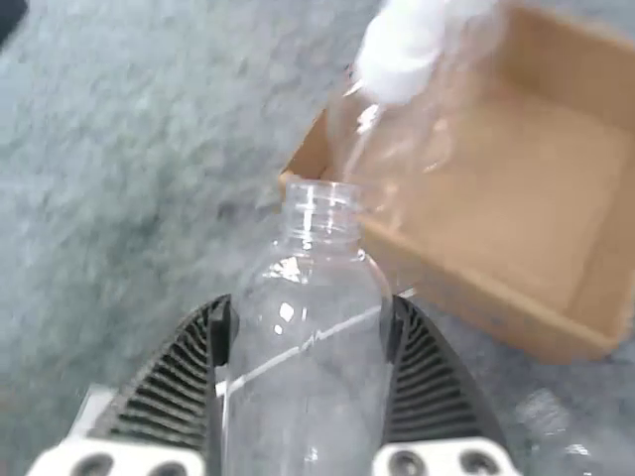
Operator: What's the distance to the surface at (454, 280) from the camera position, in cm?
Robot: 18.5 cm
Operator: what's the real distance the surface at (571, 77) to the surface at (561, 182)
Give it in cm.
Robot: 5.9 cm
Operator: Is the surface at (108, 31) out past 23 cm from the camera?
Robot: yes
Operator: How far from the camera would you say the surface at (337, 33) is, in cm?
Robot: 31.2 cm
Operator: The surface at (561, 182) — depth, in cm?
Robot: 25.8 cm
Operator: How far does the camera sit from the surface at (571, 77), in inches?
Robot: 9.9 in
